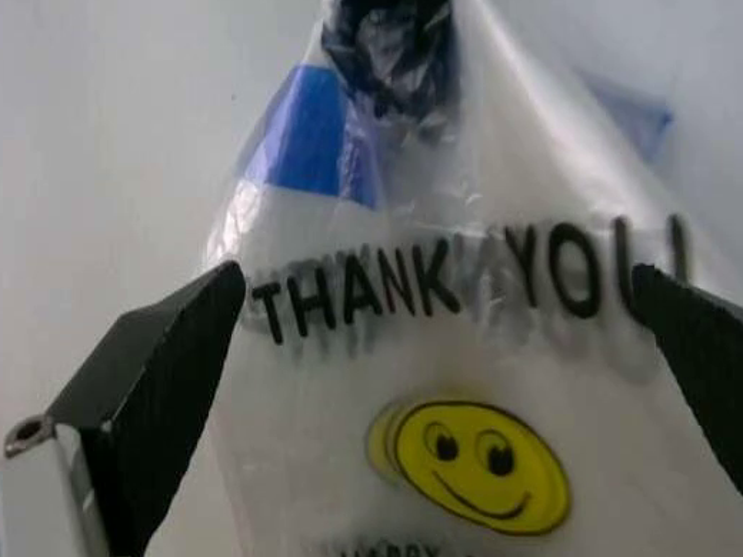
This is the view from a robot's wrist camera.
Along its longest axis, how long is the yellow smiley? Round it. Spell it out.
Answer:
Eleven centimetres.
